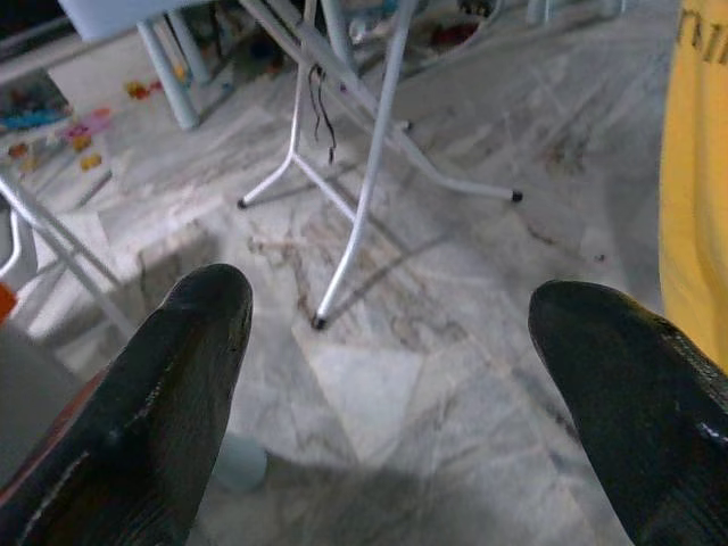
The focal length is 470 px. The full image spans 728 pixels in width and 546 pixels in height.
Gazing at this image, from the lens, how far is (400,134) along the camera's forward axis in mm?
945

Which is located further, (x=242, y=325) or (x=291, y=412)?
(x=291, y=412)

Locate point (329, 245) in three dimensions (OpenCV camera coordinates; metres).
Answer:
(-0.095, -0.071, 1.147)

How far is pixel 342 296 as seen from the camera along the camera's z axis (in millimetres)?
1026

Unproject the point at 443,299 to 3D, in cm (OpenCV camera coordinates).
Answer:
(15.8, 5.5, 96.4)

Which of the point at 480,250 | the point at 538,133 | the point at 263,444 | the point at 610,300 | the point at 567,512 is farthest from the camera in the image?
the point at 538,133

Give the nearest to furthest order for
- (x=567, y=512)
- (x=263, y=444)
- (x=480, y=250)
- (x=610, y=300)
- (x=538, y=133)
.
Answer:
1. (x=610, y=300)
2. (x=567, y=512)
3. (x=263, y=444)
4. (x=480, y=250)
5. (x=538, y=133)

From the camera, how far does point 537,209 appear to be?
1.070 metres

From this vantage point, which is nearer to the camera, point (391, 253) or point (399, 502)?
point (399, 502)

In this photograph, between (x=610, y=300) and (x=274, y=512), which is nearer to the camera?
(x=610, y=300)

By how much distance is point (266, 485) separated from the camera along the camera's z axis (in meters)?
0.803

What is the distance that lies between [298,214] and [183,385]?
3.960 ft

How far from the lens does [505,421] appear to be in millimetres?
785

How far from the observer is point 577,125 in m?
1.244

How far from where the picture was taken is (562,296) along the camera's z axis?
0.305 ft

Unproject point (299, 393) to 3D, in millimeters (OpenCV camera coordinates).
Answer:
(-131, 231, 891)

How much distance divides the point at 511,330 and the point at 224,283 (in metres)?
0.862

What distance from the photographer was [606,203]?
104.3cm

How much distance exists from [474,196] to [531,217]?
0.156 metres

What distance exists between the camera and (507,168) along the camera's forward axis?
46.69 inches

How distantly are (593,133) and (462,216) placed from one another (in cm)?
44.9

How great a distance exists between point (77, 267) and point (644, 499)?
995 mm

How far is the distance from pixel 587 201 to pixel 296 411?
794 millimetres
